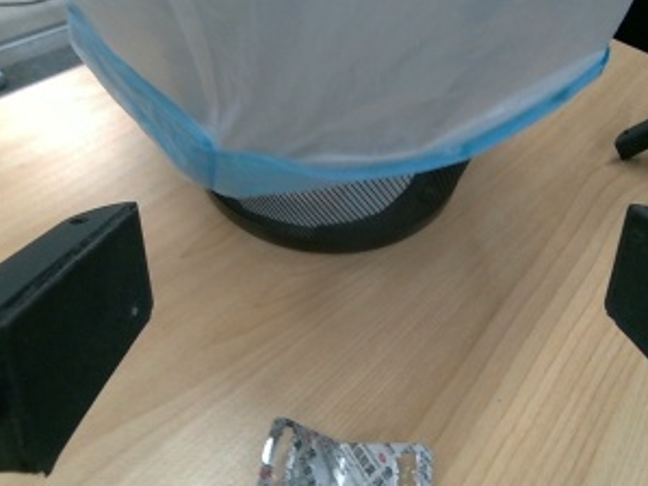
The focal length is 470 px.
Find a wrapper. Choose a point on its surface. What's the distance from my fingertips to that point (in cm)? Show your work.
Where the fingertips would meet: at (390, 234), depth: about 11.2 cm
Wrapper: at (345, 465), depth: about 20.7 cm
Forward = object depth - fingertip depth = 20.7 - 11.2 = 9.5 cm
Right of the fingertips: about -1.1 cm
Down from the fingertips: about 10.4 cm
Straight-line distance = sqrt(forward^2 + right^2 + down^2) = sqrt(9.5^2 + (-1.1)^2 + 10.4^2) = 14.1 cm
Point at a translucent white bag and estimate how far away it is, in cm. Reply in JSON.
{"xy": [356, 64], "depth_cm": 14.4}
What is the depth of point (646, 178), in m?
0.36
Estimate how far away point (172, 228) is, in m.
0.29
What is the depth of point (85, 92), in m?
0.36
